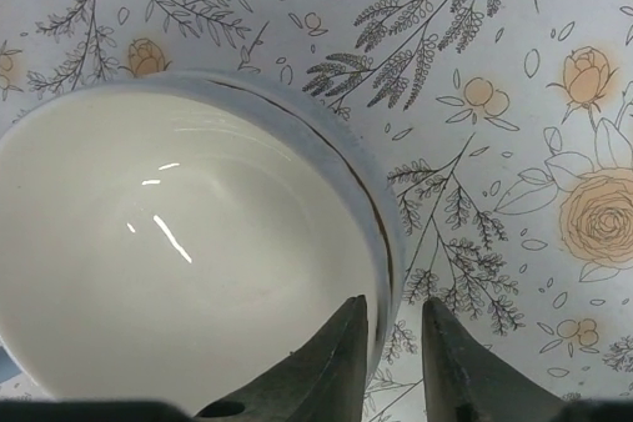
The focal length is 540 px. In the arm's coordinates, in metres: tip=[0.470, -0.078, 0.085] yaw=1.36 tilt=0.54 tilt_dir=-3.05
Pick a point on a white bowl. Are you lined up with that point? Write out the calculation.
White bowl: pixel (182, 224)
Where the gripper would land: (429, 218)
Error right in the picture ~ -0.079 m
Error up in the picture ~ 0.010 m
Picture right, in the arm's axes = (cos(yaw), sin(yaw)) = (cos(1.36), sin(1.36)) = (0.209, 0.978)
Picture up, in the arm's axes = (-sin(yaw), cos(yaw)) = (-0.978, 0.209)
Move = error right * picture right + error up * picture up = -0.079 * (0.209, 0.978) + 0.010 * (-0.978, 0.209) = (-0.026, -0.075) m
Target = tip + move = (0.470, -0.078) + (-0.026, -0.075) = (0.444, -0.153) m
Length of the move = sqrt((-0.026)**2 + (-0.075)**2) = 0.079 m
Lined up (within 0.02 m)? 0.079 >= 0.02, so no
